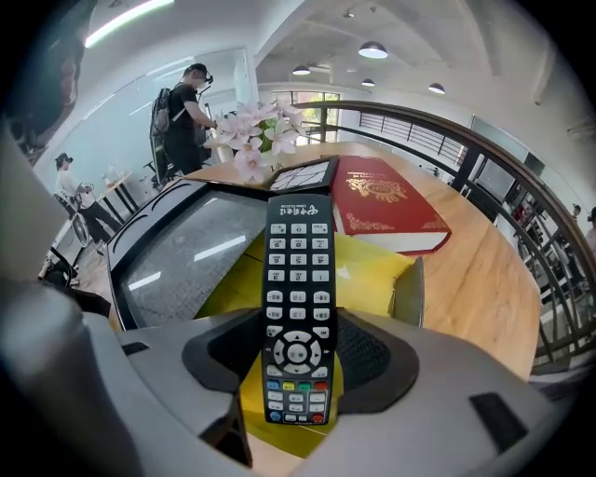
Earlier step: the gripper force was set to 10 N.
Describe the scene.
A gripper is over a wooden table in a bright indoor room, with a remote held up between its jaws. A thick book, a dark-framed tray-like object, something yellow and some flowers are nearby. People are standing in the background.
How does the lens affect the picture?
Strong fisheye distortion with dark corners
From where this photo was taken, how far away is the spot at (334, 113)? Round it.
201 inches
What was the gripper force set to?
The gripper force was set to 10 N.
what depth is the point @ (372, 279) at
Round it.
6 inches
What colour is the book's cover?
Dark red with gold decoration
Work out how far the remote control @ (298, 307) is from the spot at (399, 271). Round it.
5 inches
